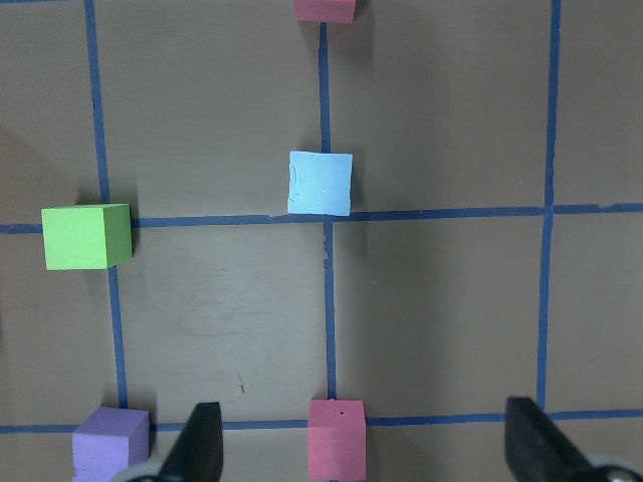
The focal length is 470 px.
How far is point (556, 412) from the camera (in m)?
0.539
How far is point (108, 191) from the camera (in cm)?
50.7
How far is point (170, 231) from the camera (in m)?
0.512
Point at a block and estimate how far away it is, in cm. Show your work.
Position in the image: (85, 236)
Opposite edges: (85, 205), (89, 268)
Apparent size = sqrt((89 - 85)^2 + (268 - 205)^2) = 63 px
True size: about 6.2 cm
Distance = focal length * true size / apparent size = 470 * 6.2 / 63 = 46.3 cm
